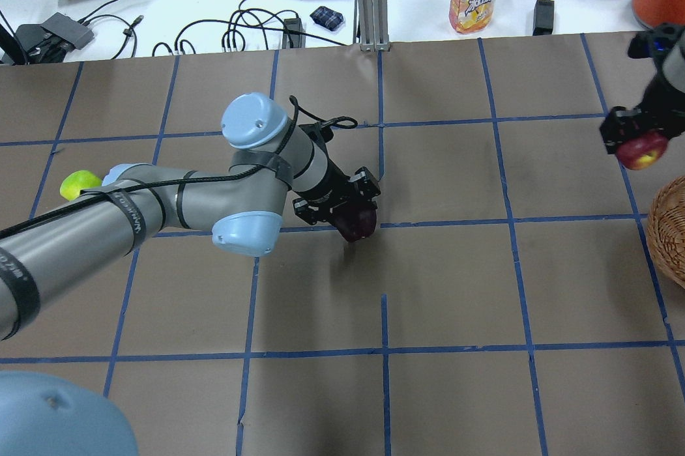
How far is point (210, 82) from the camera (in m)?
1.058
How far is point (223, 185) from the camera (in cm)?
54.5
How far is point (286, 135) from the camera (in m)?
0.572
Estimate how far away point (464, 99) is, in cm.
99.5
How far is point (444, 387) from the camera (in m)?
0.755
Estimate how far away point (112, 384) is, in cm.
78.7
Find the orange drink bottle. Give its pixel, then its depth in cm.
(465, 15), 114.6 cm
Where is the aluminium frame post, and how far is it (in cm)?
(374, 34), 102.6 cm
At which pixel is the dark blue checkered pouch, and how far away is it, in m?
(325, 17), 1.211 m
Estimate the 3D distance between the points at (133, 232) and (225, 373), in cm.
38.3
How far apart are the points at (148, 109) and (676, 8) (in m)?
1.248
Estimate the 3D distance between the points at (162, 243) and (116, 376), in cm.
25.5
